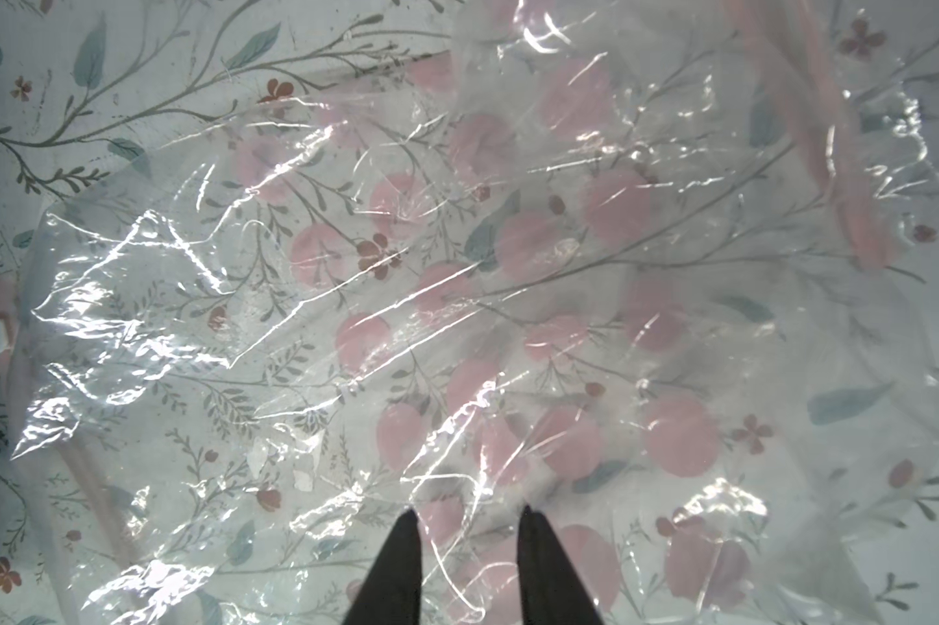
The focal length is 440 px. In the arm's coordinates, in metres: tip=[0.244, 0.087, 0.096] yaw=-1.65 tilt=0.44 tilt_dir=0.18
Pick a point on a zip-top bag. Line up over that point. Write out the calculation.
Zip-top bag: at (479, 284)
Going straight down, the gripper lands at: (502, 410)
Gap right in the picture ≈ -0.011 m
Gap up in the picture ≈ 0.049 m
Picture right, in the arm's axes = (cos(yaw), sin(yaw)) = (cos(-1.65), sin(-1.65)) = (-0.079, -0.997)
Picture up, in the arm's axes = (-sin(yaw), cos(yaw)) = (0.997, -0.079)
Move = gap right · picture right + gap up · picture up = -0.011 · (-0.079, -0.997) + 0.049 · (0.997, -0.079) = (0.050, 0.007) m
Target = tip + move = (0.244, 0.087) + (0.050, 0.007) = (0.294, 0.094) m
Distance to move = √(0.050² + 0.007²) = 0.050 m
Lined up to begin with (within 0.02 m)? 0.050 ≥ 0.02, so no
